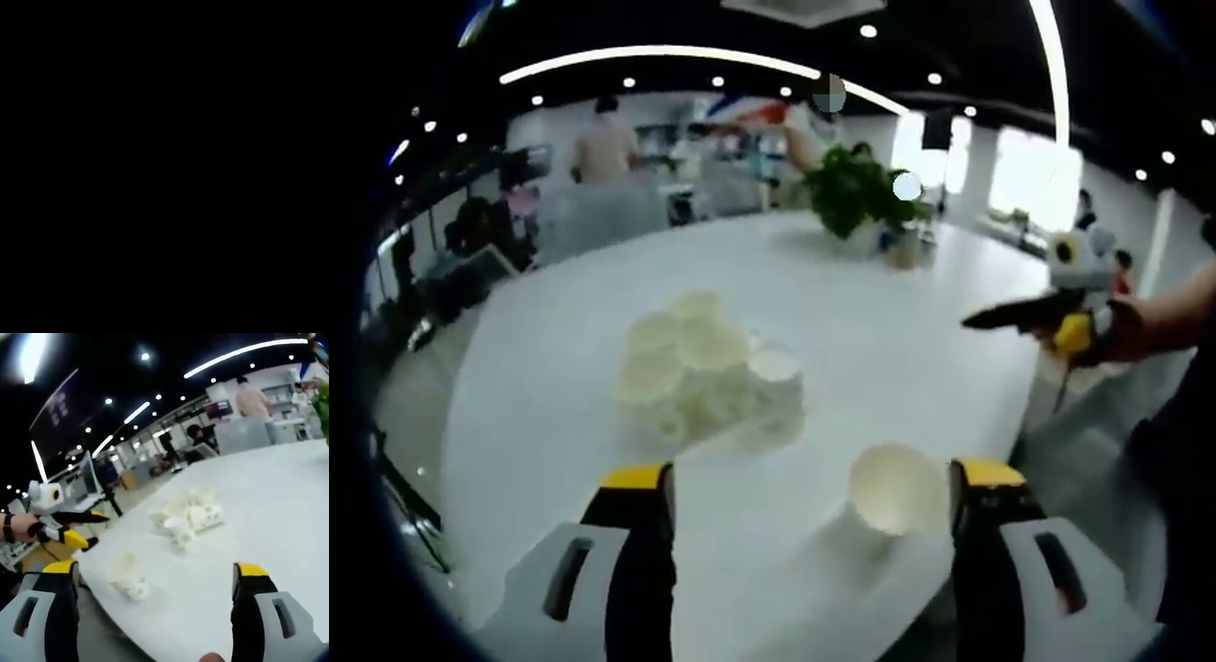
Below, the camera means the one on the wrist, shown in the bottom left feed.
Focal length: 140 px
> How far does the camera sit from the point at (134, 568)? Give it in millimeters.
about 225 millimeters
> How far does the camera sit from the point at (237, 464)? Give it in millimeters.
about 760 millimeters
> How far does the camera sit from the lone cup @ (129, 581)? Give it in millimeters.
about 215 millimeters
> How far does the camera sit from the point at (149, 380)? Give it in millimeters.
about 3083 millimeters
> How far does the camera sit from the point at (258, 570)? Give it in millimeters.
about 80 millimeters
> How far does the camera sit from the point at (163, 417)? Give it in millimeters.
about 5239 millimeters
